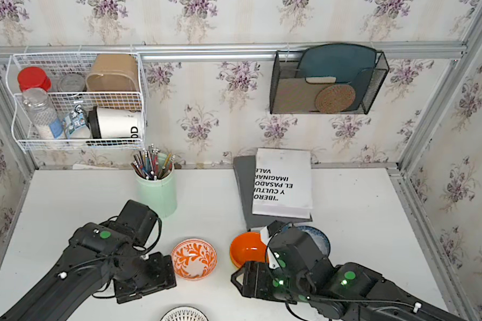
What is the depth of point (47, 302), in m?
0.478
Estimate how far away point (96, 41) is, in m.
0.973
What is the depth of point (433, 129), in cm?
113.3
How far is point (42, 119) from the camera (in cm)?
92.6
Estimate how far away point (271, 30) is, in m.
0.957
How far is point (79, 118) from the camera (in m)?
0.940
